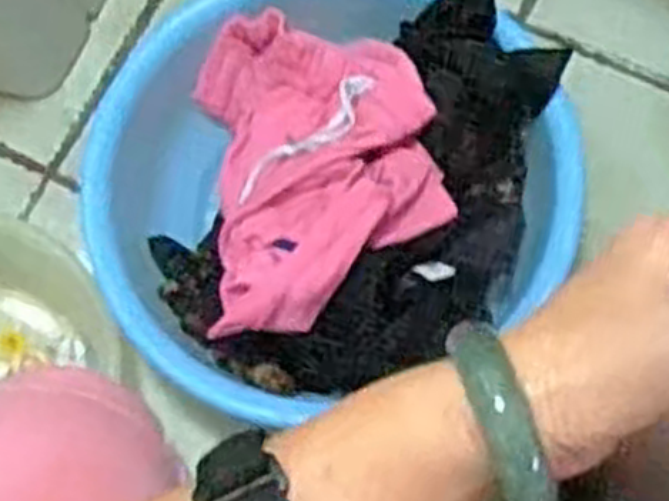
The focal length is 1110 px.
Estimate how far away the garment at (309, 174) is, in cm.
84.0
